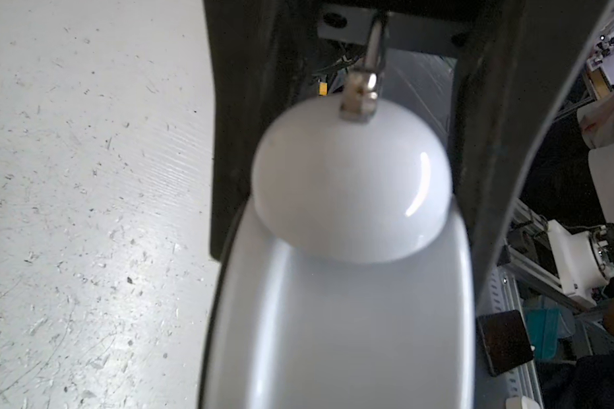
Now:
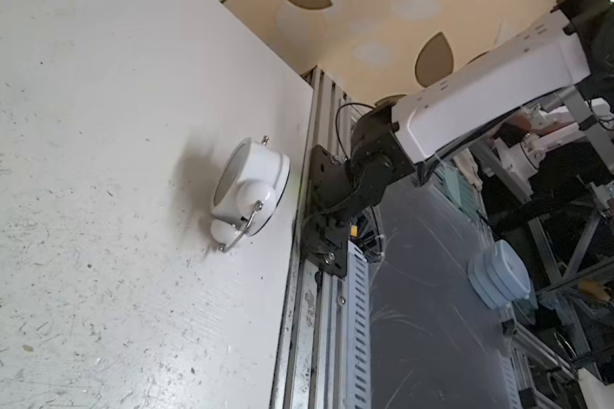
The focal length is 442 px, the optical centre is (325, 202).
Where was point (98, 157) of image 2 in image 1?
out of view
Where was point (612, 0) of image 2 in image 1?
moved
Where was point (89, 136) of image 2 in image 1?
out of view
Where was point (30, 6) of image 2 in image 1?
out of view
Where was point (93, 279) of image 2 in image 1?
out of view
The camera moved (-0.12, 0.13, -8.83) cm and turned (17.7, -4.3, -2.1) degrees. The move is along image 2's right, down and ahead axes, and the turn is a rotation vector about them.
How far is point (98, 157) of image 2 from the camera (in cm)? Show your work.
In image 1: out of view, so can't triangulate
Estimated depth: about 38.3 cm
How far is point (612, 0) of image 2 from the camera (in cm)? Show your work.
In image 1: it moved, so can't triangulate
Estimated depth: about 37.0 cm
